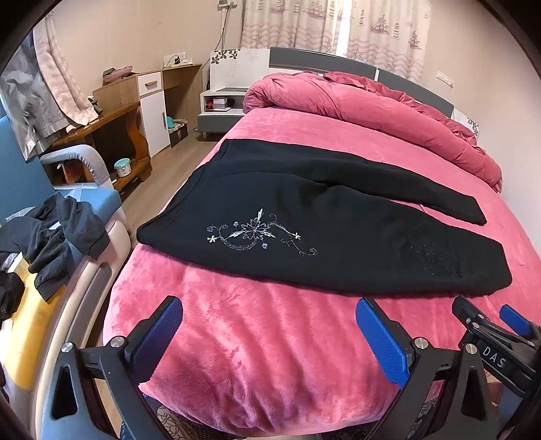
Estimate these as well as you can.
So is the spot at pixel 116,95 further from the camera than 43 cm, would you say? (Y/N)
Y
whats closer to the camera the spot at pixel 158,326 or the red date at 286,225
Not in this picture
distance from camera to the spot at pixel 302,325, in centimeters? Digits only.
21.8
